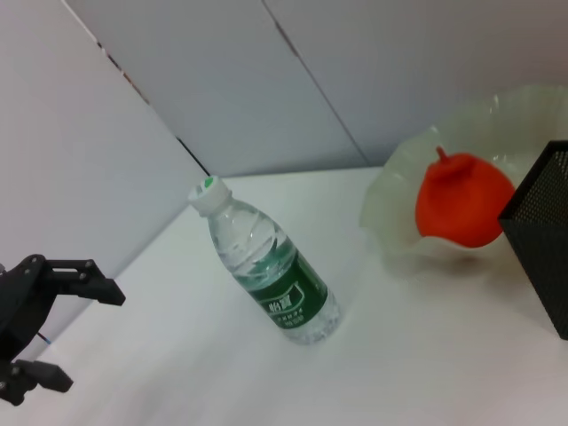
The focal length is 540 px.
the spot at (x=104, y=375) distance from viewpoint = 69 centimeters
camera-nearest of the spot at (x=137, y=202) and the spot at (x=400, y=248) = The spot at (x=400, y=248)
farther one between the spot at (x=130, y=114) and the spot at (x=46, y=293) = The spot at (x=130, y=114)
far object the spot at (x=255, y=211) vs the spot at (x=401, y=150) = The spot at (x=401, y=150)
the spot at (x=255, y=211) to the spot at (x=130, y=114) dist = 58 centimeters
